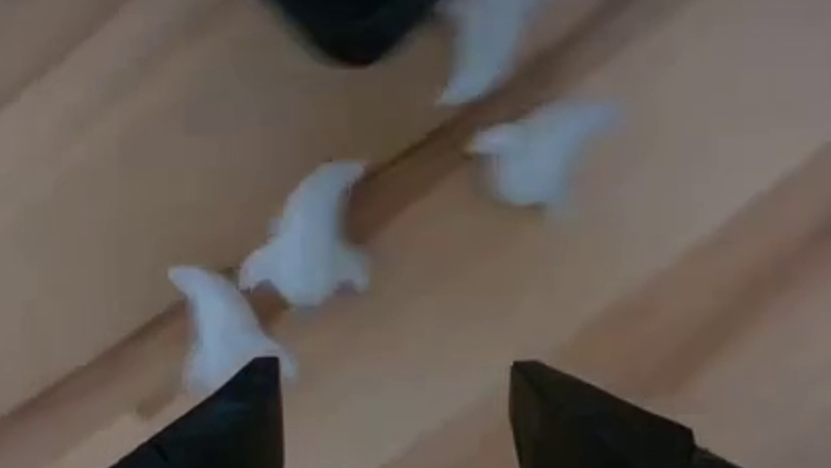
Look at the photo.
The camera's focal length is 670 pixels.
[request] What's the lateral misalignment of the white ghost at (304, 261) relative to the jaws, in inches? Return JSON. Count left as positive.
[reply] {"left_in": 0.8}
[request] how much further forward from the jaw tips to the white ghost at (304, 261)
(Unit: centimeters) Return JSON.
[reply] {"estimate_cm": 3.8}
